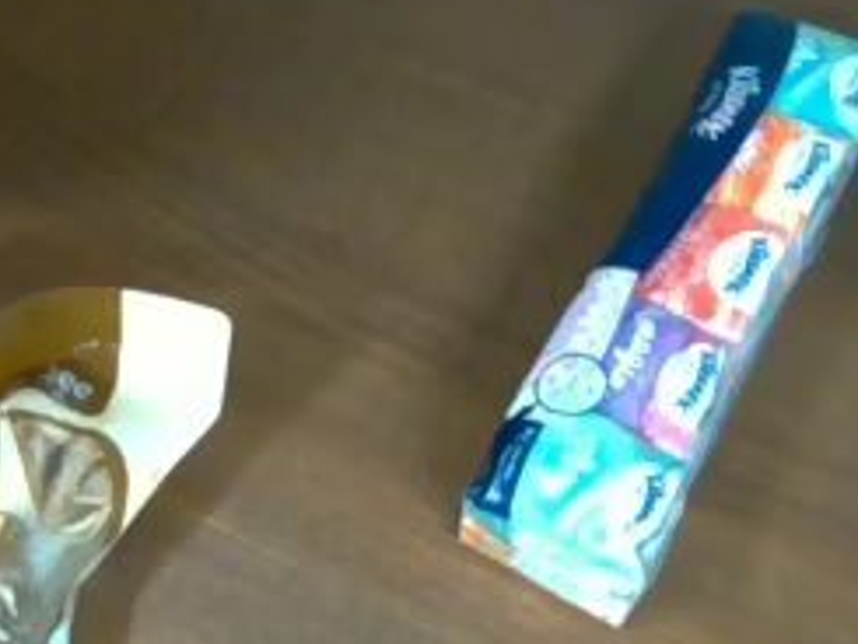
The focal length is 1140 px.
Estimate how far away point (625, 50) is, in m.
0.548
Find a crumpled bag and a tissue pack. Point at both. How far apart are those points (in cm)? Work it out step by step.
Crumpled bag: at (1, 579), depth: about 42.3 cm
Tissue pack: at (688, 313), depth: about 42.8 cm
Offset across the image: about 27.6 cm
Depth offset = 42.8 - 42.3 = 0.5 cm
Straight-line distance = sqrt(offset across the image^2 + depth offset^2) = sqrt(27.6^2 + 0.5^2) = 27.6 cm
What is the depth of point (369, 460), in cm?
47.4
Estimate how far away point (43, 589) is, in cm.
43.5
